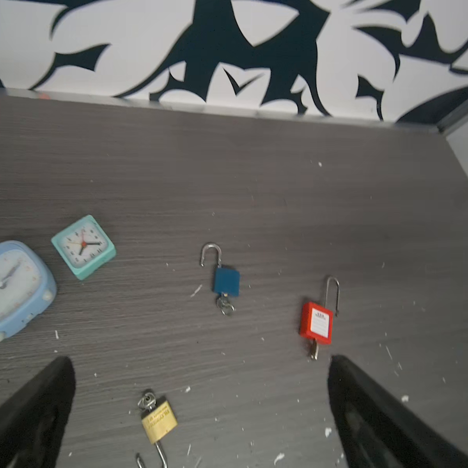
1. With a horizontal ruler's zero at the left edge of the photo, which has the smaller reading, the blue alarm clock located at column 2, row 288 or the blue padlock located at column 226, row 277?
The blue alarm clock
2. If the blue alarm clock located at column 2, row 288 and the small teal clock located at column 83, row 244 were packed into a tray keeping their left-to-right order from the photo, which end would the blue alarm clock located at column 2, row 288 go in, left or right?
Left
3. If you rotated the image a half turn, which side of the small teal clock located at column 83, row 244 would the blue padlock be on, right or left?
Left
